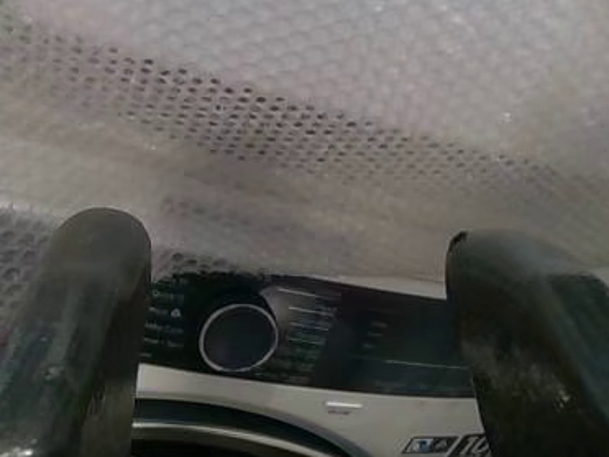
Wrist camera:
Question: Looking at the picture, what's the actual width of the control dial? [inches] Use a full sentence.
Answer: The control dial is roughly 1.9 inches across.

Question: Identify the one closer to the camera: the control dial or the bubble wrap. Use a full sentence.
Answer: Of the control dial and the bubble wrap, the camera is closer to the bubble wrap.

